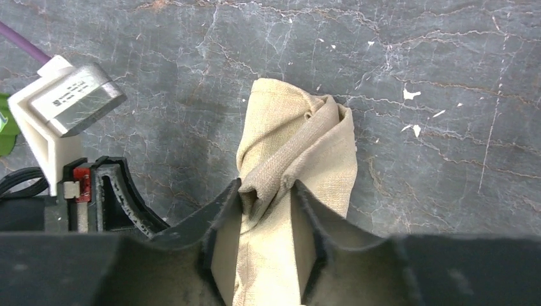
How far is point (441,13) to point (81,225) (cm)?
26.2
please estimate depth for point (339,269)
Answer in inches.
1.9
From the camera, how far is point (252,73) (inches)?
8.9
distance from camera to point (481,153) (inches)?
7.0
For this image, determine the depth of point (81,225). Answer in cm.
15.6
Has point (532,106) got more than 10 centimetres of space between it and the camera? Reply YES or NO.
YES
